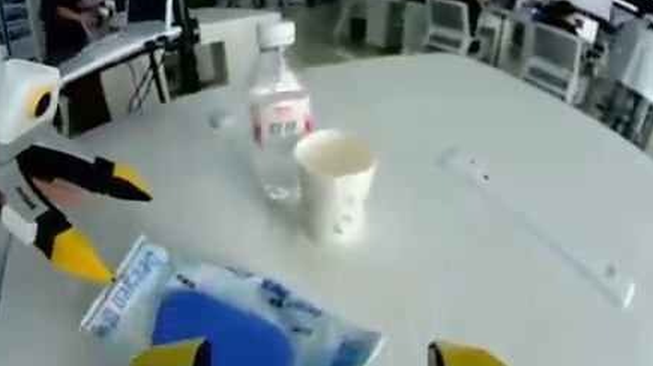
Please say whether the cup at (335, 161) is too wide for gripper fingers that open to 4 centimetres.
Yes
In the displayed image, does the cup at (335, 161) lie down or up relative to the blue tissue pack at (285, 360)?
Up
